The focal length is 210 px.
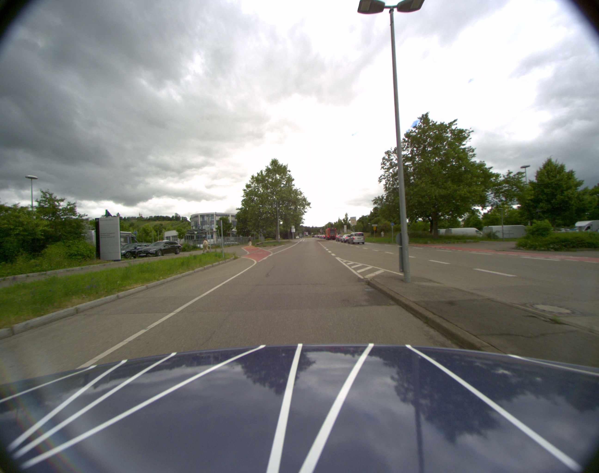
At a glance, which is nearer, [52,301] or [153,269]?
[52,301]

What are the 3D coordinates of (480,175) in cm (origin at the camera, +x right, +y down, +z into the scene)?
(1977, -695, 2310)

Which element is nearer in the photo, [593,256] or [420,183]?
[593,256]

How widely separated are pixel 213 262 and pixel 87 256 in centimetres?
748

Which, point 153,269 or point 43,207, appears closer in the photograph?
point 153,269

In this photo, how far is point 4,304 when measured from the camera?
5154mm

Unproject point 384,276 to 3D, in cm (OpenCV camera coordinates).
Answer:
(336, 150, 843)

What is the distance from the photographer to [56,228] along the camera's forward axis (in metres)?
13.0

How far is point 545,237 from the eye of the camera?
596 inches

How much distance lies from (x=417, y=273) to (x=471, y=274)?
1.87 m

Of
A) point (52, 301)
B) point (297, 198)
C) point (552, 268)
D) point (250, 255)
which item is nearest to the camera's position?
point (52, 301)

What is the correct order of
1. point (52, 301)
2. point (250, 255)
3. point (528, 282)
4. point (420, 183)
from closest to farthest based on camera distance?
point (52, 301) → point (528, 282) → point (250, 255) → point (420, 183)

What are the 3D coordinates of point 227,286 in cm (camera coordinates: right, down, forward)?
(-260, 169, 751)

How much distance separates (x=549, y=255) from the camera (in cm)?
1281

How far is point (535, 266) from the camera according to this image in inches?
363

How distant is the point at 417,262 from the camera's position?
11537mm

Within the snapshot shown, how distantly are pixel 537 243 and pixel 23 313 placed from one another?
25013 millimetres

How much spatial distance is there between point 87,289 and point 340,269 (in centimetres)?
920

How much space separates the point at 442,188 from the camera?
1030 inches

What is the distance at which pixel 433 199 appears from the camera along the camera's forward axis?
2453 centimetres

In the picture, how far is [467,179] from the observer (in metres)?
23.1

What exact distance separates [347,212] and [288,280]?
55451 millimetres

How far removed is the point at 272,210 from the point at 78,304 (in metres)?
34.8
